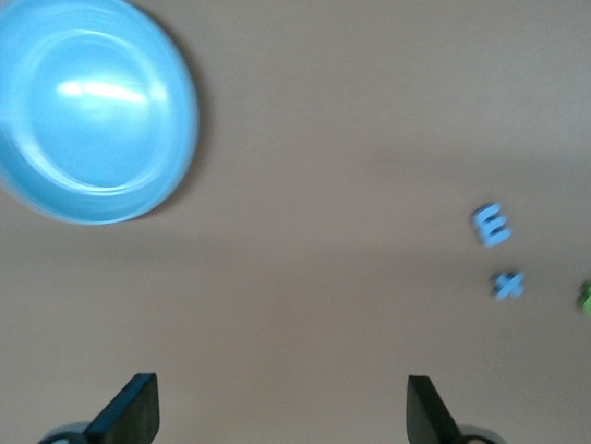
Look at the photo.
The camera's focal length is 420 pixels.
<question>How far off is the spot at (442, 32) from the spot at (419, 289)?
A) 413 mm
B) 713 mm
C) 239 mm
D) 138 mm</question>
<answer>C) 239 mm</answer>
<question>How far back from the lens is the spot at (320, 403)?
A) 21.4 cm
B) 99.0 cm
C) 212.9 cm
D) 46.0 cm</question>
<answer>D) 46.0 cm</answer>
